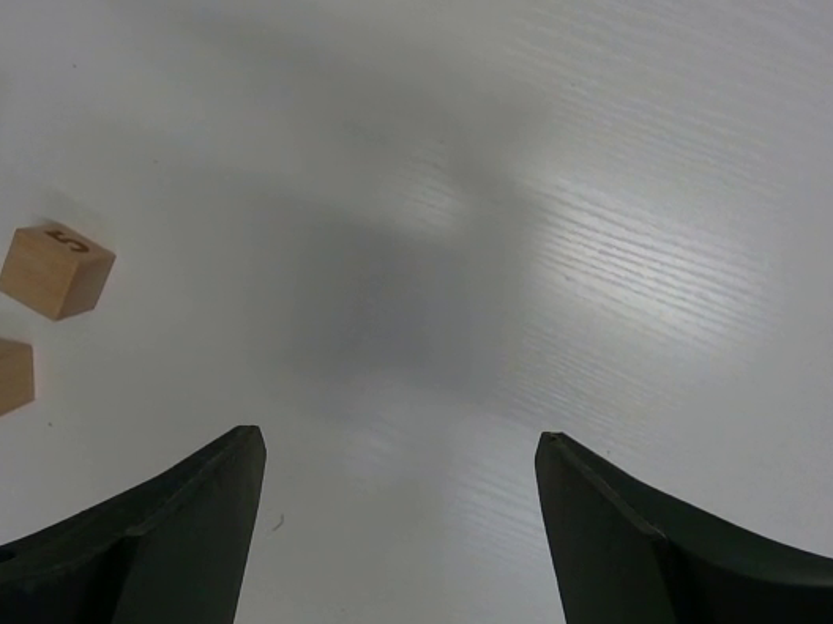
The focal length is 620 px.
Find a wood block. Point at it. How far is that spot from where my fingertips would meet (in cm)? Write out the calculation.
Where the fingertips would meet: at (394, 447), depth ≈ 14.9 cm
Wood block: at (56, 270), depth ≈ 25.7 cm
Ahead = object depth - fingertip depth = 25.7 - 14.9 = 10.8 cm
Right of the fingertips ≈ -14.3 cm
Down from the fingertips ≈ -5.8 cm
Distance = √(ahead² + right² + down²) = √(10.8² + (-14.3)² + (-5.8)²) = 18.8 cm
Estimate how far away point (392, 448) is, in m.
0.293
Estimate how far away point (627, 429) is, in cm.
27.8
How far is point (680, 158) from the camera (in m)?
0.246
